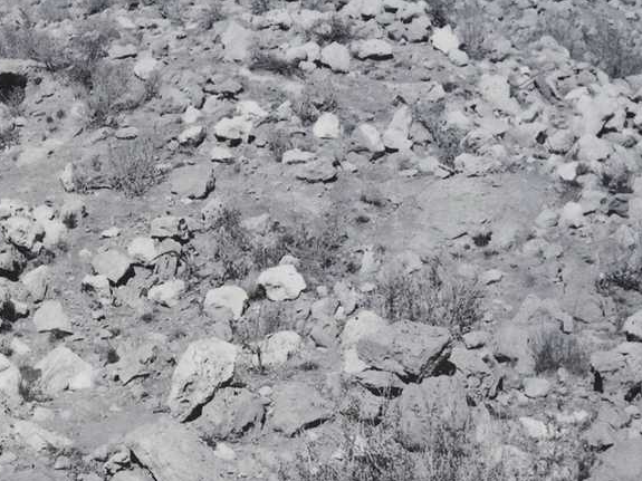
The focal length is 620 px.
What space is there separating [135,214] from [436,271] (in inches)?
103

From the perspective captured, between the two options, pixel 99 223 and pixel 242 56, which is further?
pixel 242 56

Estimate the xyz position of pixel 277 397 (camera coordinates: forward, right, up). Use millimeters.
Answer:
(3741, -275, -946)

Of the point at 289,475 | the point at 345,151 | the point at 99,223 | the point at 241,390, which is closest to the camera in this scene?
the point at 289,475

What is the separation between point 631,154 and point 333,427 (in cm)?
433

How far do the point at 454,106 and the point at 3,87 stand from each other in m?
5.35

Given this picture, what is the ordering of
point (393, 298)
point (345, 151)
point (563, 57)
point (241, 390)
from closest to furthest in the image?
1. point (241, 390)
2. point (393, 298)
3. point (345, 151)
4. point (563, 57)

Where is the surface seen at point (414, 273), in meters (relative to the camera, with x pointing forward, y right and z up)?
(4.98, 0.67, -0.26)

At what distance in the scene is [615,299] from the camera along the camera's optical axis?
4828mm

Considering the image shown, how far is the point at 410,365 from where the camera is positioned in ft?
12.6

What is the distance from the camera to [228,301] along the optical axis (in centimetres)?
454

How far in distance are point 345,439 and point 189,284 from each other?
1994 mm

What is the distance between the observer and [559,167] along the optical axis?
6.14m

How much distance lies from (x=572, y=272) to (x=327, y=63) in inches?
147

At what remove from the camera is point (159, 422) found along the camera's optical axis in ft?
11.5

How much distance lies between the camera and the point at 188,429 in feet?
11.4

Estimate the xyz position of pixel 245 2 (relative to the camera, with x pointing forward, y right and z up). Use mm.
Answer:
(8672, -1089, 3311)

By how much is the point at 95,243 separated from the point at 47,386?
1665 mm

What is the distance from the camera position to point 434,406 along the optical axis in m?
3.58

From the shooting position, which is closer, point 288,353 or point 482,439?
point 482,439

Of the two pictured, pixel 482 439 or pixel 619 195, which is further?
pixel 619 195

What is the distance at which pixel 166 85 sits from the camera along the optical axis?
23.3 ft

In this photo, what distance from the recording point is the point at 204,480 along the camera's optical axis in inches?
124
